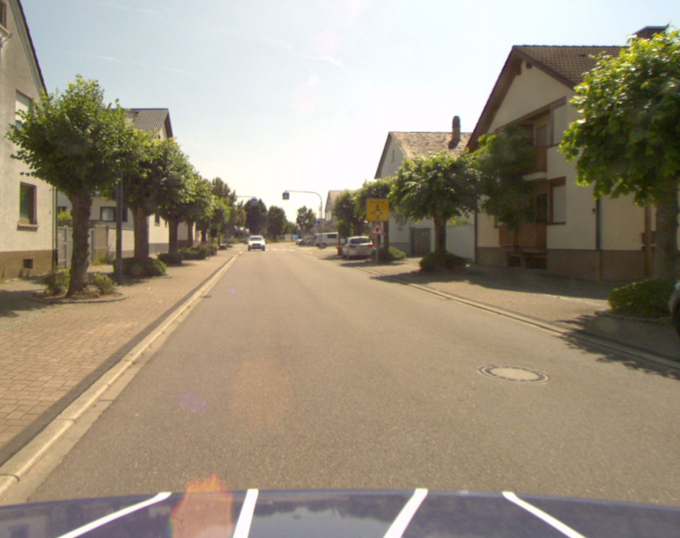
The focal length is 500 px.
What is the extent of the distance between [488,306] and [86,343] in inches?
389

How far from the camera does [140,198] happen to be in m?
15.9

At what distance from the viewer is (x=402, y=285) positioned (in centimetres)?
1901

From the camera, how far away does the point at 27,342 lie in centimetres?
697

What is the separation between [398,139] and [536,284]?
2306 cm

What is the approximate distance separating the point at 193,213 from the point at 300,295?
13.2 m

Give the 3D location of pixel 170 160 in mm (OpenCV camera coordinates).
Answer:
(-5972, -3799, 16453)

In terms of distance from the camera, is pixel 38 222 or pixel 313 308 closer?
pixel 313 308

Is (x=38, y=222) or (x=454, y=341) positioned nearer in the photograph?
(x=454, y=341)

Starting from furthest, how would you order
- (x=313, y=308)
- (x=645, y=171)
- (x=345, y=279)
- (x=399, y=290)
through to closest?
1. (x=345, y=279)
2. (x=399, y=290)
3. (x=313, y=308)
4. (x=645, y=171)

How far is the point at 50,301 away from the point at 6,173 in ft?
17.1

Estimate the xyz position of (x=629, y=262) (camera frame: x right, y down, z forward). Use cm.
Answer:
(849, -26, 1693)

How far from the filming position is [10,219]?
13.4 metres

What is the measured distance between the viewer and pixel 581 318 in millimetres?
11774

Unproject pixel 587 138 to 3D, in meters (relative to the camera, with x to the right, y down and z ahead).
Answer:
(4.46, -2.46, 10.12)

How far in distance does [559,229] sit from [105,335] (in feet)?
53.8

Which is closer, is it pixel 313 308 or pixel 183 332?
pixel 183 332

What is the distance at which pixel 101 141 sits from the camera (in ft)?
32.6

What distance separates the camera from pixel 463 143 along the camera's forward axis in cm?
3943

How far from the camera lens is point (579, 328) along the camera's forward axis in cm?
1041

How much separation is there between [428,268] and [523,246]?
3619mm

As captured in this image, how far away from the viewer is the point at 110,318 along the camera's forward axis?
931cm

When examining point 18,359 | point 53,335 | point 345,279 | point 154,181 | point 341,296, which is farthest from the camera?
point 345,279
